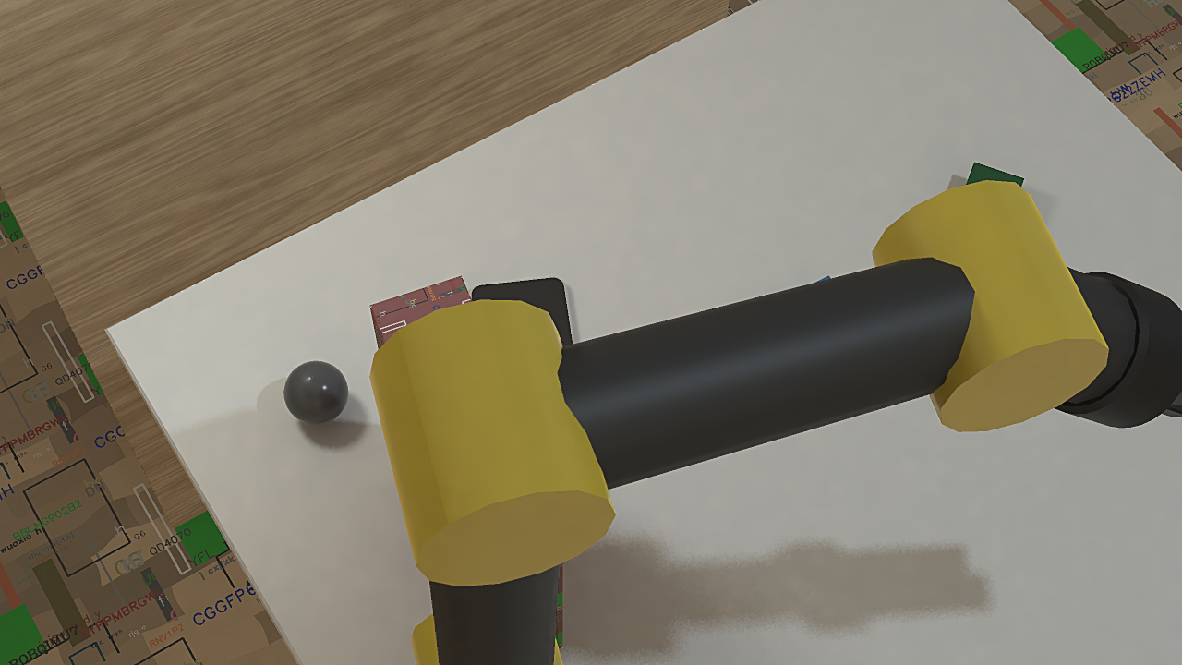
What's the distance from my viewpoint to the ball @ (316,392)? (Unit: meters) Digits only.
1.1

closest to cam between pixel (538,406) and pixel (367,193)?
pixel (538,406)

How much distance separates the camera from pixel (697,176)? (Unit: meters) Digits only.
1.3

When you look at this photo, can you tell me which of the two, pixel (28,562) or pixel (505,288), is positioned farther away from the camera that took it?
pixel (28,562)

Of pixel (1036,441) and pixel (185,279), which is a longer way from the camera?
pixel (185,279)

